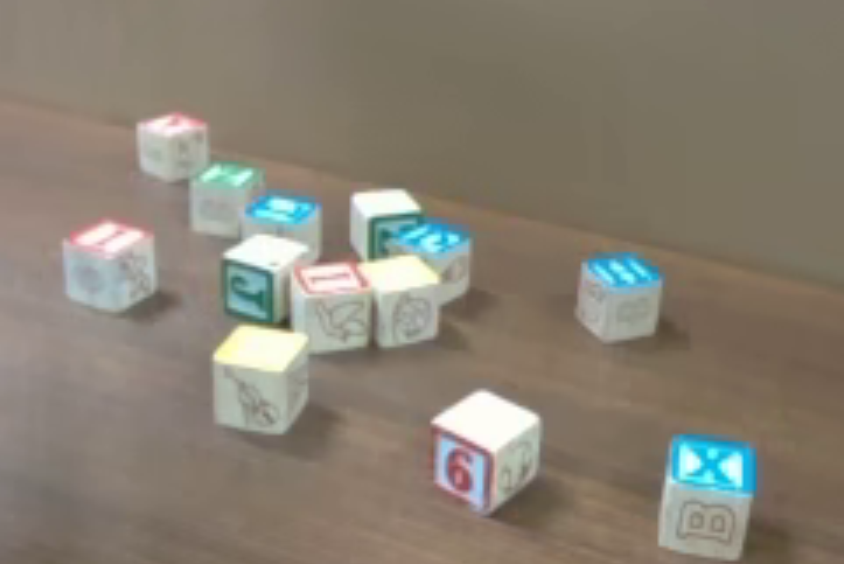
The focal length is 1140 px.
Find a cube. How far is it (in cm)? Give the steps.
Position in the image: (485, 429)
Opposite edges: (485, 394), (485, 513)
Apparent size = 513 - 394 = 119 px
Physical size ≈ 4.4 cm
Depth = focal length * physical size / apparent size = 1140 * 4.4 / 119 = 42.2 cm
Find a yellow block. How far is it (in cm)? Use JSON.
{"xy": [260, 352], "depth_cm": 44.7}
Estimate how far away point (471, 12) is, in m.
0.64
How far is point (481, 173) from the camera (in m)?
0.68
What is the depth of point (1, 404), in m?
0.45
